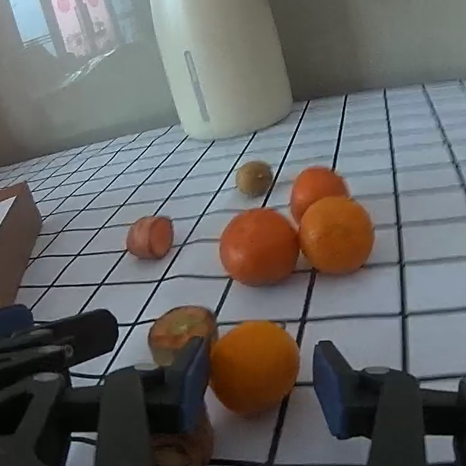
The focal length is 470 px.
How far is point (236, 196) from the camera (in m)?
0.355
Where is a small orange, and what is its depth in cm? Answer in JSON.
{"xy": [258, 246], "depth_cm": 22.8}
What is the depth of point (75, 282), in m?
0.299
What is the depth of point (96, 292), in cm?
28.4
